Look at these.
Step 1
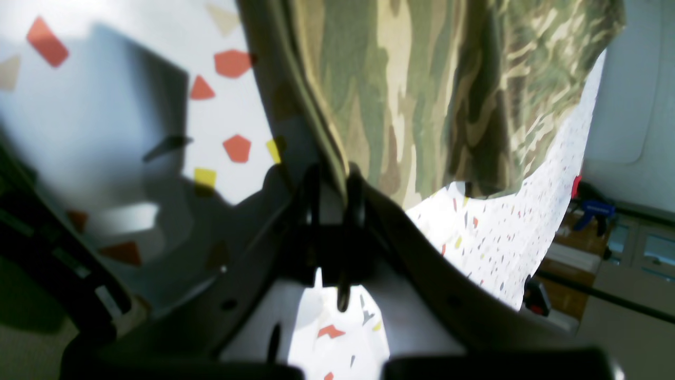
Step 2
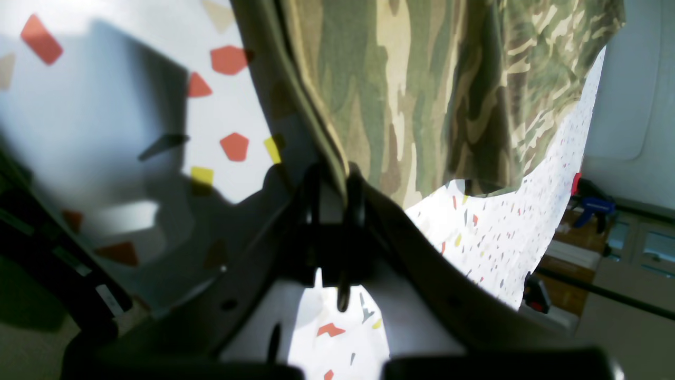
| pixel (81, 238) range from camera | 0.085 meters |
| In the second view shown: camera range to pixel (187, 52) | 0.081 meters |
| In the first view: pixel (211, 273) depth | 0.101 meters |
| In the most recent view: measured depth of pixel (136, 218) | 0.090 meters |
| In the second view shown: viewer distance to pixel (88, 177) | 0.083 meters |
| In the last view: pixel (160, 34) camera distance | 0.081 meters |
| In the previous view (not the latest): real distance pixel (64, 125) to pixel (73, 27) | 0.025 meters |
